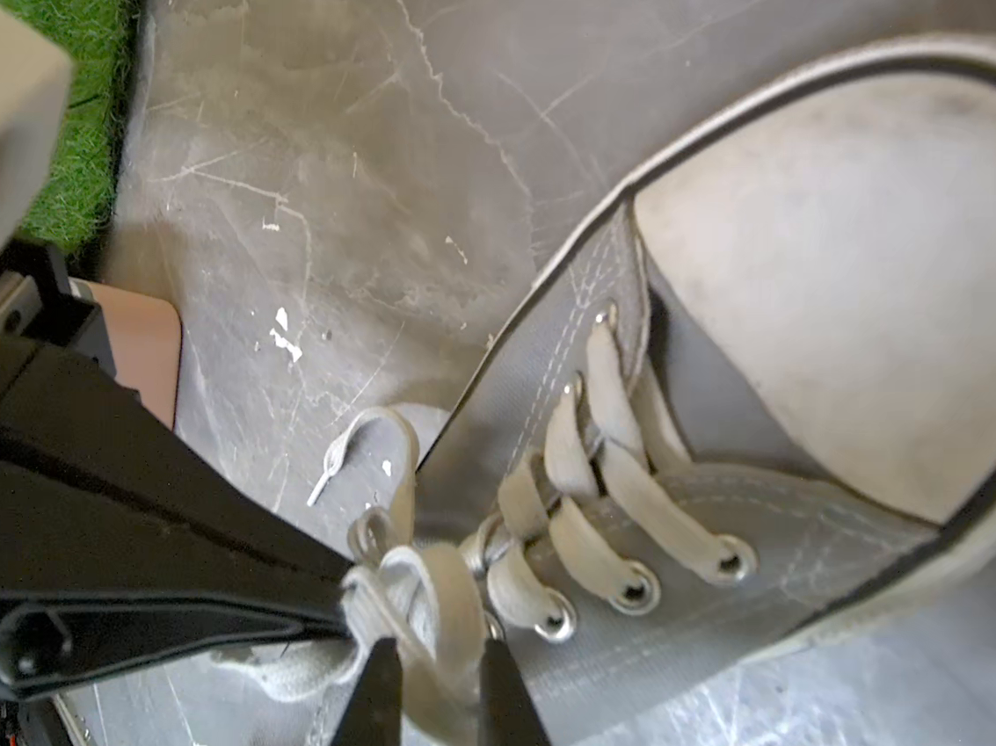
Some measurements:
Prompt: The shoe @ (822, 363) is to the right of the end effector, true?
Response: yes

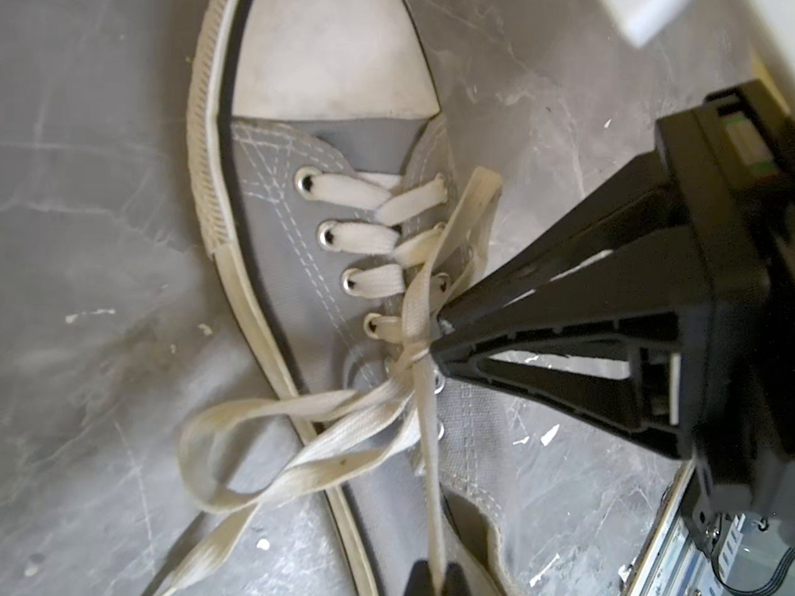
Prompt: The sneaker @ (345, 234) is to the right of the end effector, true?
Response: no

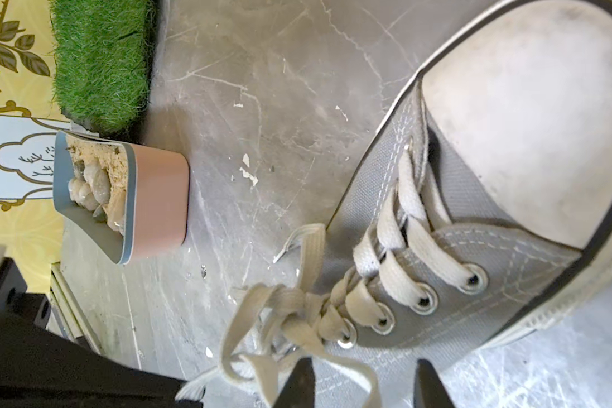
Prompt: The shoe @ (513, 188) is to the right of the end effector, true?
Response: yes

